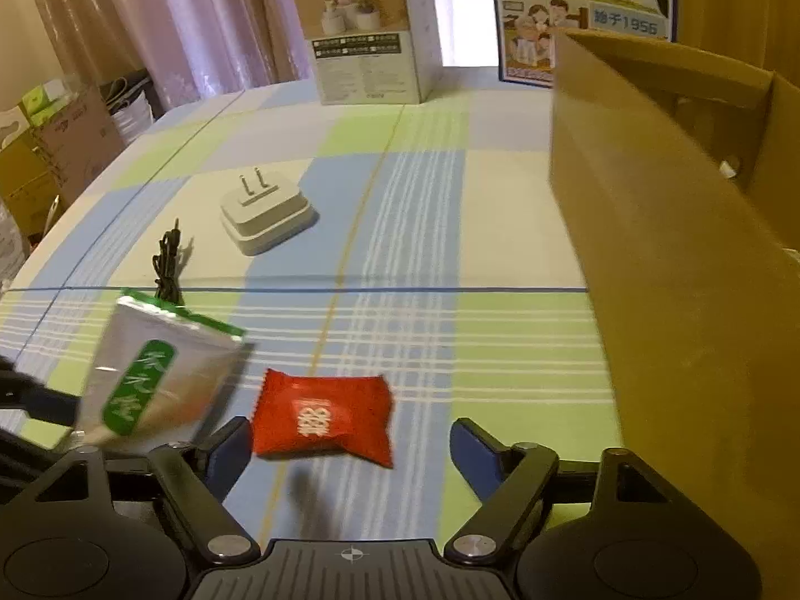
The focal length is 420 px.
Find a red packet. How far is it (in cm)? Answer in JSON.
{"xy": [301, 413], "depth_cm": 19.0}
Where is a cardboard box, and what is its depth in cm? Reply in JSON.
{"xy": [366, 12], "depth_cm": 35.5}
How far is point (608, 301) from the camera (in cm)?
18.1
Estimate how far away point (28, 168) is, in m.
0.832
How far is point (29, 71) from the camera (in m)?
1.195
